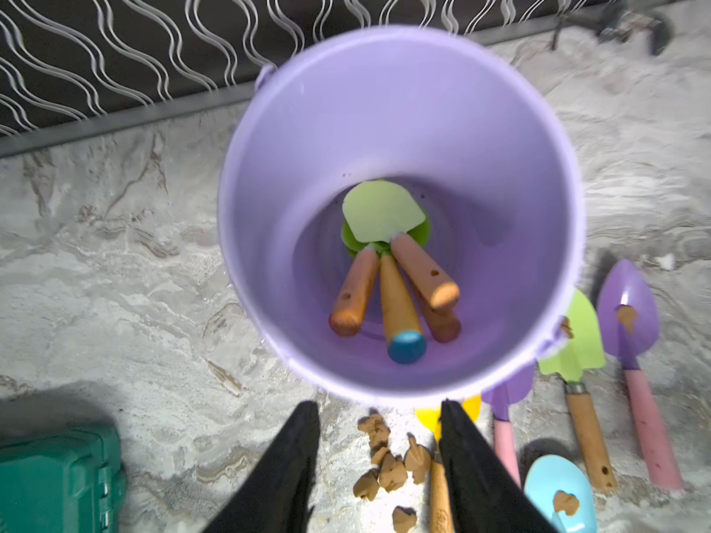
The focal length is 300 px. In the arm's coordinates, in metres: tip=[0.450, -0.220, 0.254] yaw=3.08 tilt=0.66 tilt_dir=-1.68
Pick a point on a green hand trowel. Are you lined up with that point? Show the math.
Green hand trowel: at (581, 356)
Spot straight below the gripper: (379, 379)
Error right in the image: about 0.227 m
Error up in the image: about -0.013 m (as if seen from straight overhead; perspective puts the point's pixel above the landing spot)
Image right, in the arm's axes = (cos(yaw), sin(yaw)) = (cos(3.08), sin(3.08)) = (-0.998, 0.062)
Image up, in the arm's axes = (-sin(yaw), cos(yaw)) = (-0.062, -0.998)
Move = error right * image right + error up * image up = 0.227 * (-0.998, 0.062) + (-0.013) * (-0.062, -0.998) = (-0.226, 0.027) m
Goal = tip + move = (0.450, -0.220) + (-0.226, 0.027) = (0.224, -0.193) m
Length of the move = sqrt((-0.226)^2 + 0.027^2) = 0.228 m
Lined up (within 0.02 m)? 0.228 >= 0.02, so no
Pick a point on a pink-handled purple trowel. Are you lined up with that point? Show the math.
Pink-handled purple trowel: at (628, 315)
Spot straight below the gripper: (379, 379)
Error right in the image: about 0.287 m
Error up in the image: about 0.028 m
Image right, in the arm's axes = (cos(yaw), sin(yaw)) = (cos(3.08), sin(3.08)) = (-0.998, 0.062)
Image up, in the arm's axes = (-sin(yaw), cos(yaw)) = (-0.062, -0.998)
Move = error right * image right + error up * image up = 0.287 * (-0.998, 0.062) + 0.028 * (-0.062, -0.998) = (-0.288, -0.010) m
Goal = tip + move = (0.450, -0.220) + (-0.288, -0.010) = (0.162, -0.230) m
Length of the move = sqrt((-0.288)^2 + (-0.010)^2) = 0.288 m
Lined up (within 0.02 m)? 0.288 >= 0.02, so no
